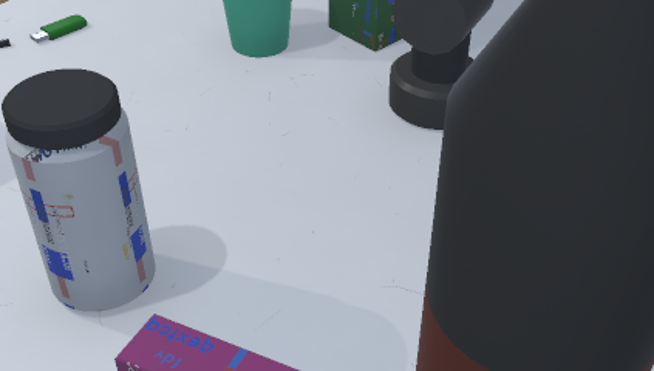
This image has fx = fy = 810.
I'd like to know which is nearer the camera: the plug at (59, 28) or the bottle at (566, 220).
The bottle is nearer.

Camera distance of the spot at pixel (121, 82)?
Looks like 689 millimetres.

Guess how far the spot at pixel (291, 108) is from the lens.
661 millimetres or so.

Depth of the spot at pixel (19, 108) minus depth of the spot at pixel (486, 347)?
154 millimetres more distance.

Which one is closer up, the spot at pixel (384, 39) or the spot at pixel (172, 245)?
The spot at pixel (172, 245) is in front.

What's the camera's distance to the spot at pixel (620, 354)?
Around 253 millimetres.

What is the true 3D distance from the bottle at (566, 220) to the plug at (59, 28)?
It's about 624 millimetres.

